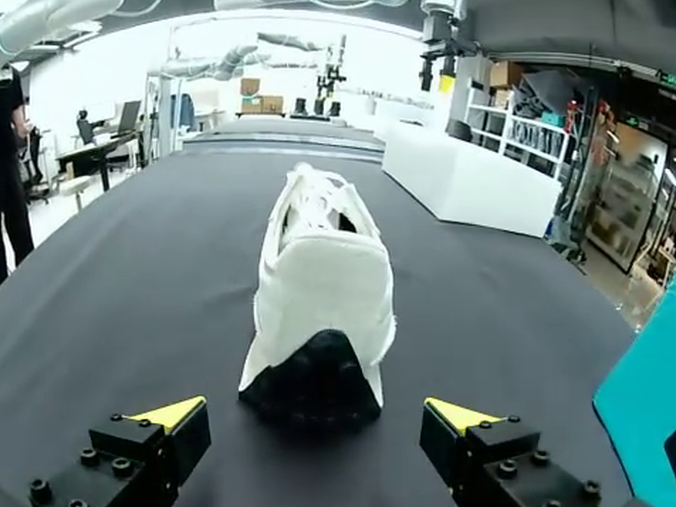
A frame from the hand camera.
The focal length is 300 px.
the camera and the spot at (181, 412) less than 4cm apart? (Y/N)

N

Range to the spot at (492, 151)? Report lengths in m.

4.072m

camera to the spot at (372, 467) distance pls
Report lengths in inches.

5.4in

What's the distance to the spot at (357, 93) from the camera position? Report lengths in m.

3.625m

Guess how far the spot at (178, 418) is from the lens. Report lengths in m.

0.077m

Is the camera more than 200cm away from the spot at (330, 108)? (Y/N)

Y

